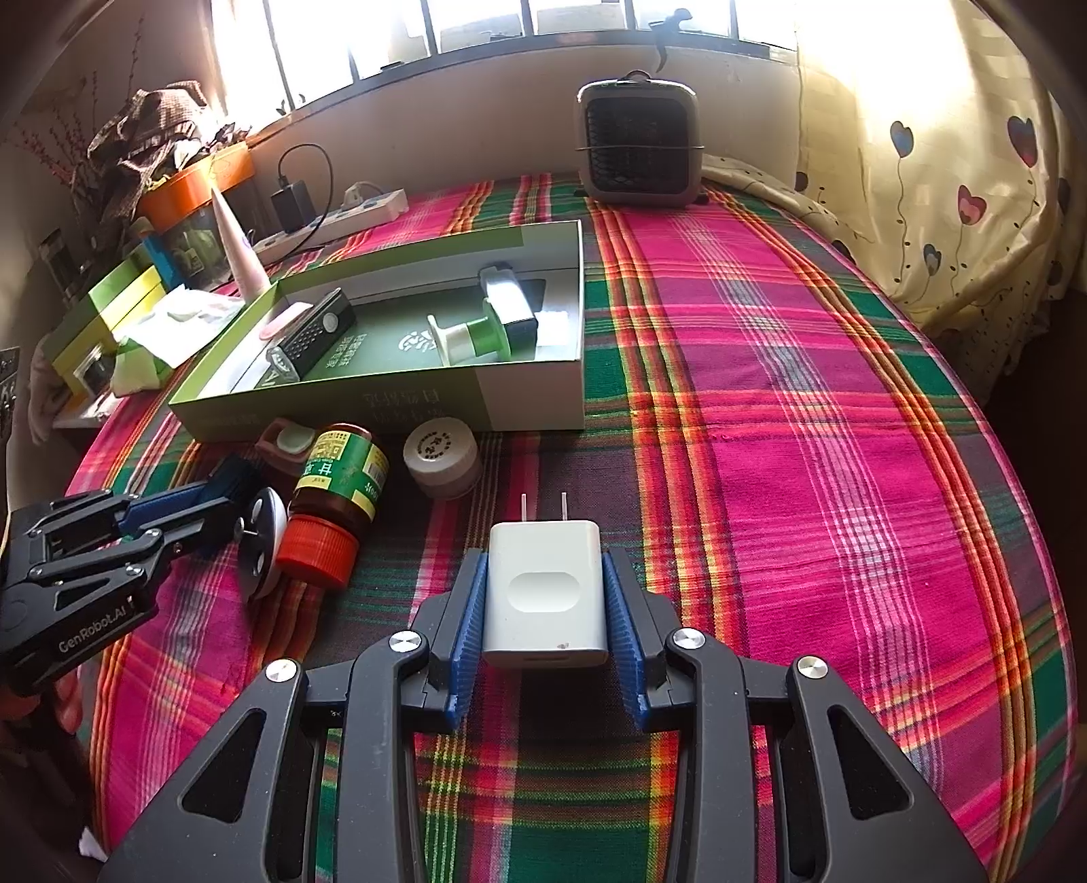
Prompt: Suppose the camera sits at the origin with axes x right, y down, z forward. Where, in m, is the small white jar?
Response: (-0.034, 0.003, 0.142)

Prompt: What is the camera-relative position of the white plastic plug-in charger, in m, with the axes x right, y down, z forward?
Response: (0.001, 0.036, 0.107)

